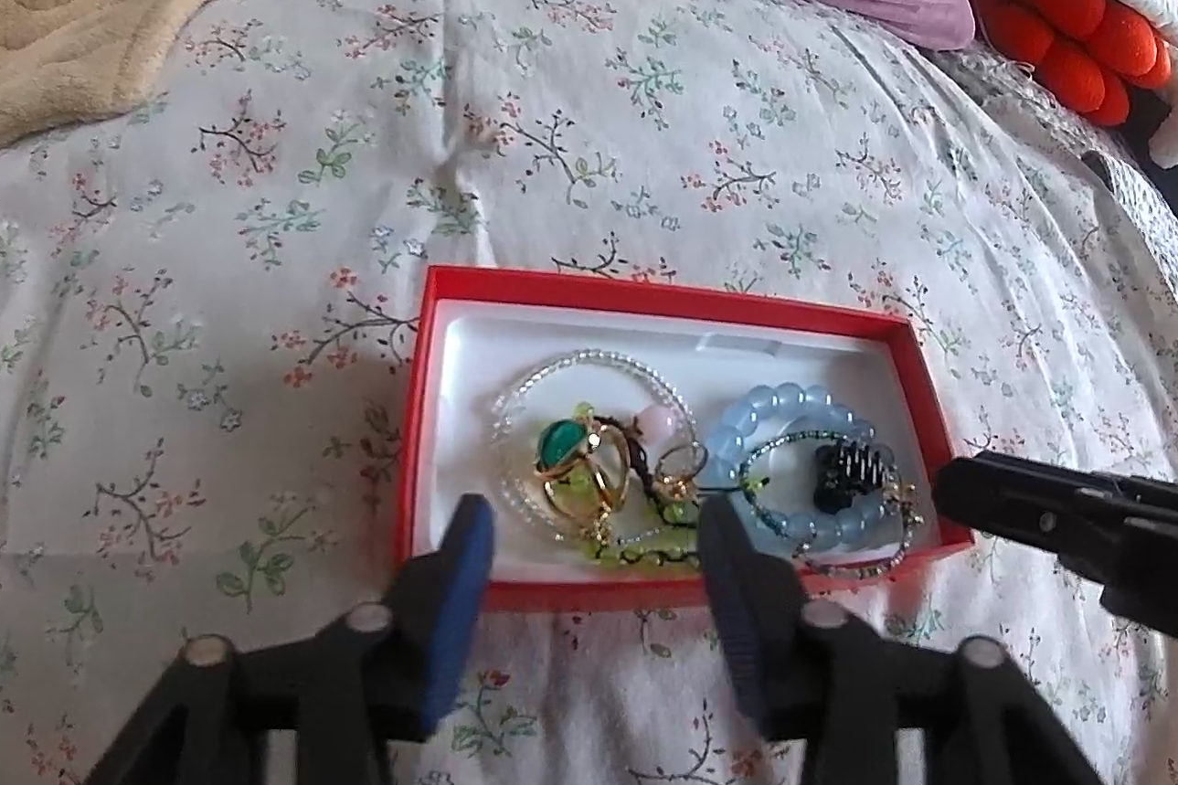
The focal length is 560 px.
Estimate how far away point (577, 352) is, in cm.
17.9
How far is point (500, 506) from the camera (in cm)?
15.1
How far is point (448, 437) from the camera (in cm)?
15.5
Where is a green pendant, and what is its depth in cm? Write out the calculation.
Pixel: (561, 436)
Opposite edges: (538, 459), (580, 422)
Apparent span = sqrt((580 - 538)**2 + (459 - 422)**2) = 56 px
Real span ~ 1.5 cm
Depth = focal length * real span / apparent span = 560 * 1.5 / 56 = 15.0 cm
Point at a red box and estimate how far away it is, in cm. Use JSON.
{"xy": [450, 283], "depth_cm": 16.6}
